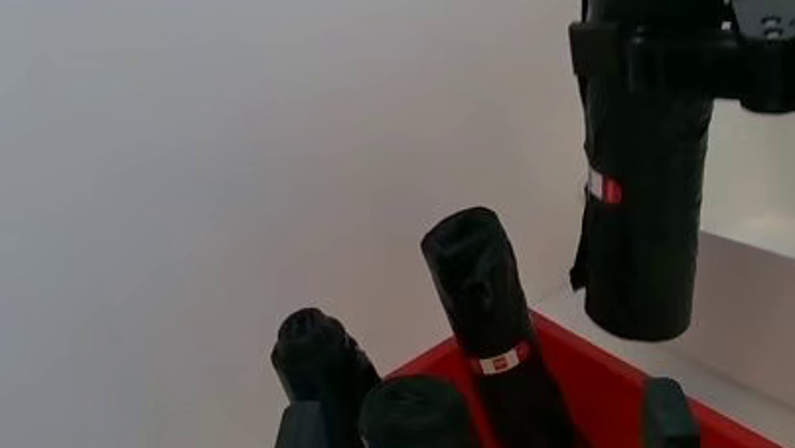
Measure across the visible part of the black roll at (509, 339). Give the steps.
Physical size ≈ 4.0 cm
Edges: (465, 356), (534, 330)
Apparent size = sqrt((534 - 465)^2 + (356 - 330)^2) = 74 px
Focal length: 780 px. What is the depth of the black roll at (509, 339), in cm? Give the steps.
Distance from the camera = focal length * physical size / apparent size = 780 * 4.0 / 74 = 42.2 cm
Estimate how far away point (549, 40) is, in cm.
59.7
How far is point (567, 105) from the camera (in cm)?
61.7
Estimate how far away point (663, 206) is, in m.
0.29
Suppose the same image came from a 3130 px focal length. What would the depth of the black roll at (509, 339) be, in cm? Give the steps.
Distance from the camera = focal length * physical size / apparent size = 3130 * 4.0 / 74 = 169.2 cm
